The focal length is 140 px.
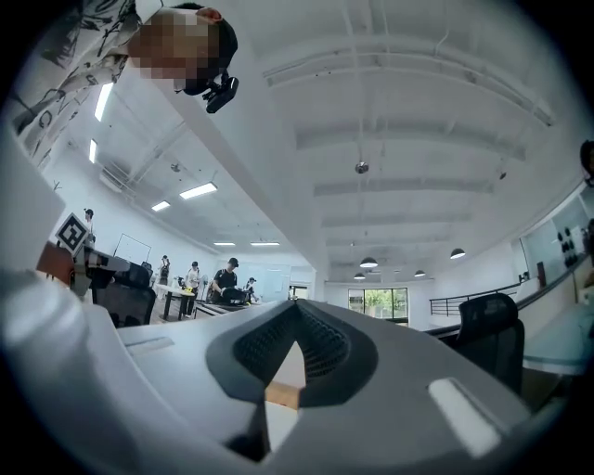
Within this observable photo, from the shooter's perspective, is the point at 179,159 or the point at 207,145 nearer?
the point at 207,145

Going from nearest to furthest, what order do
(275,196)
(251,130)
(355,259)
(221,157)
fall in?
1. (221,157)
2. (251,130)
3. (275,196)
4. (355,259)

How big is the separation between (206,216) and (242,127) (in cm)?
531.2

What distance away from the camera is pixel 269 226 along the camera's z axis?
557.9cm

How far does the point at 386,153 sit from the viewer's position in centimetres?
227.4

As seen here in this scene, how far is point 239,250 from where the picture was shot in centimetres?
627.3

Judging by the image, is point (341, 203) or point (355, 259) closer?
point (341, 203)

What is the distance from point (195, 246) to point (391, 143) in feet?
25.05

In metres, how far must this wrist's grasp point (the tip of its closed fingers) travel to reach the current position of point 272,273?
5.82

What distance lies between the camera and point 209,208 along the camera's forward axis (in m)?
4.69

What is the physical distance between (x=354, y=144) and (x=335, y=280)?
17.436ft

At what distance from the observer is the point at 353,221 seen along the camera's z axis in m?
4.40

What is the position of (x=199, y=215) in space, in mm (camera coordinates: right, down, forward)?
(-4097, -709, 5231)

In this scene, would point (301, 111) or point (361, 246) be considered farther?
point (361, 246)

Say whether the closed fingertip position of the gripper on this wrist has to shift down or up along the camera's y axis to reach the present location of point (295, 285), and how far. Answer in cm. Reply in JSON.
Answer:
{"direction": "down", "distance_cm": 203.0}

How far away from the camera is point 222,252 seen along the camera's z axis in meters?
6.30

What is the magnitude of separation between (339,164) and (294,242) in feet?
6.16

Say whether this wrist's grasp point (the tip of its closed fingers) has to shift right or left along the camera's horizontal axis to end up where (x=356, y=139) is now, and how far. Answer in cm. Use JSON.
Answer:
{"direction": "right", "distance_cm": 99.9}

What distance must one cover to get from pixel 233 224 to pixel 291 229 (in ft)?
14.12

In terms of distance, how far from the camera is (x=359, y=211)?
3953 millimetres

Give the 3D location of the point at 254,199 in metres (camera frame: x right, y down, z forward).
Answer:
(-0.479, -0.377, 1.568)

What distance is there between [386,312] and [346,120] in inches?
249.44

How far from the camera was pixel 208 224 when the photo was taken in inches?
232.51

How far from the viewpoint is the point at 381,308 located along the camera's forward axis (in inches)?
185.42

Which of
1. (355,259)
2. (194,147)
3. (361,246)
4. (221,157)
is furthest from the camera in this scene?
(355,259)

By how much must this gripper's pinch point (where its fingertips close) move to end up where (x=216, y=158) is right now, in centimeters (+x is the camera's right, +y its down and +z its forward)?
(-67.9, -69.5, 93.1)

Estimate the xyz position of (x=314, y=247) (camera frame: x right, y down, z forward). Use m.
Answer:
(0.511, 0.422, 3.984)
